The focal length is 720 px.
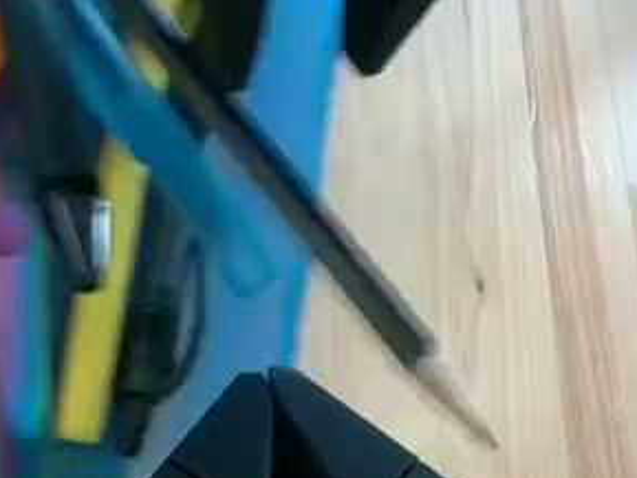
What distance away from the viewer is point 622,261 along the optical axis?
261 mm

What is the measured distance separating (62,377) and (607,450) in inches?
6.64

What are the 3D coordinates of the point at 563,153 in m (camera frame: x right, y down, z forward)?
(0.079, -0.028, 0.260)

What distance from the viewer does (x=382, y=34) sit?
14.5 centimetres

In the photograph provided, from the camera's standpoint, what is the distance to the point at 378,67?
15.1 centimetres

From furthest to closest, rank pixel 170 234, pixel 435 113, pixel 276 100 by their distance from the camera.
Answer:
1. pixel 435 113
2. pixel 276 100
3. pixel 170 234

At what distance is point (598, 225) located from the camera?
260 millimetres

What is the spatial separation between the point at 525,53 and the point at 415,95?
0.062 metres

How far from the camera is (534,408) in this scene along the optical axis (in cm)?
21.4

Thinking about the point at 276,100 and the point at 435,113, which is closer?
the point at 276,100

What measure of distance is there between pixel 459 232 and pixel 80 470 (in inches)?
5.04

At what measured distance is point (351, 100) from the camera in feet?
0.677

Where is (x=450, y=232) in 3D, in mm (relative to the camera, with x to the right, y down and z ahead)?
(36, -2, 214)

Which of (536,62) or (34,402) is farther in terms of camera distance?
(536,62)

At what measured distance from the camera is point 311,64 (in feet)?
0.647

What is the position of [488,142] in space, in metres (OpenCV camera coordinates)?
(0.051, -0.030, 0.237)

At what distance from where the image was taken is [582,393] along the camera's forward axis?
22.9 centimetres

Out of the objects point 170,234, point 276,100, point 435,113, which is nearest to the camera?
point 170,234

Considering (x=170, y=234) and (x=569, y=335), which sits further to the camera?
(x=569, y=335)

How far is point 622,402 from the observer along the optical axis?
0.785 feet

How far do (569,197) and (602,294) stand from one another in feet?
0.108

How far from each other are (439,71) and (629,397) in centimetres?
11.7

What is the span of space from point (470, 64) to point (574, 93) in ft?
0.169
